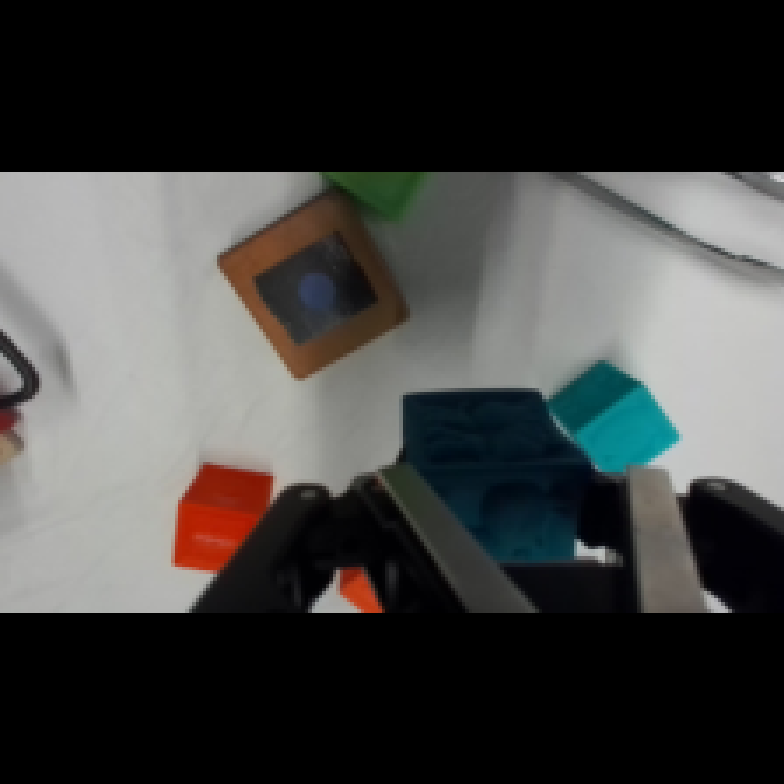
<question>If the image were rotated by 180 degrees, would the cyan cube at pixel (x=607, y=411) lie to the left or right of the wooden block at pixel (x=313, y=281)?</question>
<answer>left</answer>
<question>If a bug swapped left and right in a detector, which object would it wrongly call the right one, the wooden block at pixel (x=313, y=281) or the cyan cube at pixel (x=607, y=411)?</question>
<answer>the wooden block</answer>
